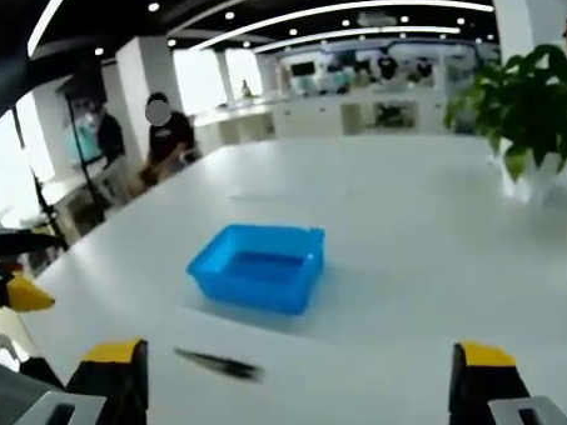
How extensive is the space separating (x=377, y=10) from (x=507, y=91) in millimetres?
5124

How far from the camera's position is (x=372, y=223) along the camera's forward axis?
0.454 metres

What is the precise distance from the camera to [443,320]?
0.244 metres

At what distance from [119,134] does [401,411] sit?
8.707 ft

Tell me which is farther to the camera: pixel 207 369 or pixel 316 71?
pixel 316 71

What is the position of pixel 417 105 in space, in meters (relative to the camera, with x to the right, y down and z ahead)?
(1.304, -1.059, 2.191)

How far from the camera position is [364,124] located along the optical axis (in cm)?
377.4

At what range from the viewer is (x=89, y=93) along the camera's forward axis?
1354 mm

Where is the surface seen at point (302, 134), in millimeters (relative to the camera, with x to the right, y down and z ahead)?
(191, -818, 2661)

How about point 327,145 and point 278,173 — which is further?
point 327,145

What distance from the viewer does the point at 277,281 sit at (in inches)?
14.38

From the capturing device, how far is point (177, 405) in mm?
209

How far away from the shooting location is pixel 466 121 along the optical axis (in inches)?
69.75

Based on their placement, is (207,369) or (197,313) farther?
(197,313)

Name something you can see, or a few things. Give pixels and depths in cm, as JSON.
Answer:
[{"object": "container", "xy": [259, 264], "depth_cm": 40.7}, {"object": "tweezers", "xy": [219, 365], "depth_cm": 25.5}]

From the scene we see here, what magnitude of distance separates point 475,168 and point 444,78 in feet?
8.471

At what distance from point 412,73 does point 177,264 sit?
17.214 ft

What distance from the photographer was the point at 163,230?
58.6cm
